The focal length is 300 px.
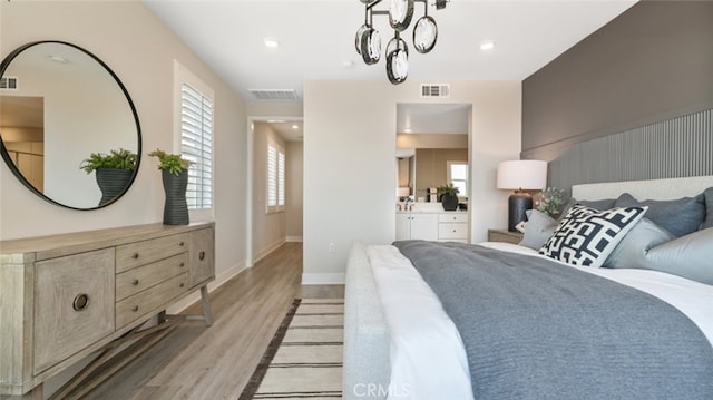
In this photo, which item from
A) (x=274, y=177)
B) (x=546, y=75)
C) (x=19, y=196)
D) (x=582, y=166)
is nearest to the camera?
(x=19, y=196)

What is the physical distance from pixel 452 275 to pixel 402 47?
4.63ft

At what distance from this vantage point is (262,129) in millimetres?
5496

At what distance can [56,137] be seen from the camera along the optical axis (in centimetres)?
165

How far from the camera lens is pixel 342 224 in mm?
3861

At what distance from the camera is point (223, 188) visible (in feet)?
12.7

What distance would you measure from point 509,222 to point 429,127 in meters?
2.21

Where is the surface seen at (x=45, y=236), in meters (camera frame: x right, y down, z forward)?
(-1.61, 0.19, 1.53)

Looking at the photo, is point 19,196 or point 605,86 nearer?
point 19,196

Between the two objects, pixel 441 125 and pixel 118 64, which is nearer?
pixel 118 64

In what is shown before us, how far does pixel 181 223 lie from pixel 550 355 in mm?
2429

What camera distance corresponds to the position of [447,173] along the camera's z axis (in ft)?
16.7

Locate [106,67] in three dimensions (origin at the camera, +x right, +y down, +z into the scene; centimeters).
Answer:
(-168, -89, 199)

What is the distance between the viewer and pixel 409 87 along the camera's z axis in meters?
3.87

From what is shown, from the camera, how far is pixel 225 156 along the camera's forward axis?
3.94m

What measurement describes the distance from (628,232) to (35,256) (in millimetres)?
2777

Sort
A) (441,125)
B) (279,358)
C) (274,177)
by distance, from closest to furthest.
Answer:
(279,358), (441,125), (274,177)

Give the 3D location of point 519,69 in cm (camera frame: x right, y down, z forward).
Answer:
(195, -156, 355)

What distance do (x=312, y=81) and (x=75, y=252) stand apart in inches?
124

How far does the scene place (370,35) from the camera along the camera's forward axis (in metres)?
1.73

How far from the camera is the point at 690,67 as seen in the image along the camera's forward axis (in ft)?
6.47

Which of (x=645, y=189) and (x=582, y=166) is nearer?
(x=645, y=189)

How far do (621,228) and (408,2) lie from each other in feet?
5.44
